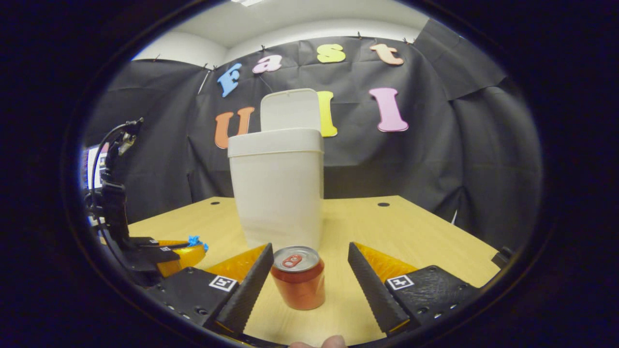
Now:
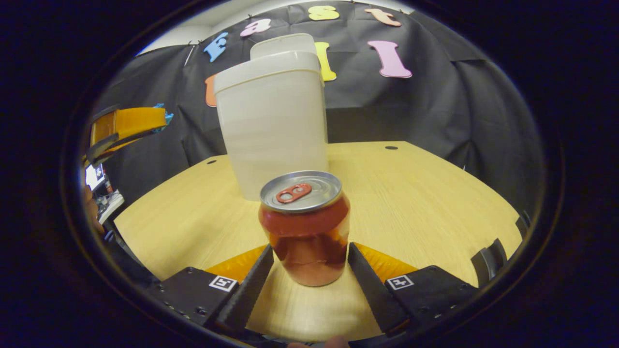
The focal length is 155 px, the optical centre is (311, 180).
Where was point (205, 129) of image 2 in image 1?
[211, 169]
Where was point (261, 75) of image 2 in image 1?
[269, 151]
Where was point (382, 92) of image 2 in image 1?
[379, 148]
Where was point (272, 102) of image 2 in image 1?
[277, 179]
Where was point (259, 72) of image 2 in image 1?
[267, 147]
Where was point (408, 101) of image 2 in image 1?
[404, 154]
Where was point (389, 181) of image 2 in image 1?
[374, 242]
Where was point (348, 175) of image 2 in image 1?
[339, 235]
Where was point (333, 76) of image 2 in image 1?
[334, 132]
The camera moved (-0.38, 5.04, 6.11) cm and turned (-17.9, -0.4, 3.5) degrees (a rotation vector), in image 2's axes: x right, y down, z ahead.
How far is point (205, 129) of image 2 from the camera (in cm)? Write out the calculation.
Match in image 1: (211, 169)
Lens distortion: too large to triangulate
Depth by eye ≈ 77.1 cm
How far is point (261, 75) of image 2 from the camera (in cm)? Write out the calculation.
Match in image 1: (269, 151)
Lens distortion: too large to triangulate
Depth by eye ≈ 17.8 cm
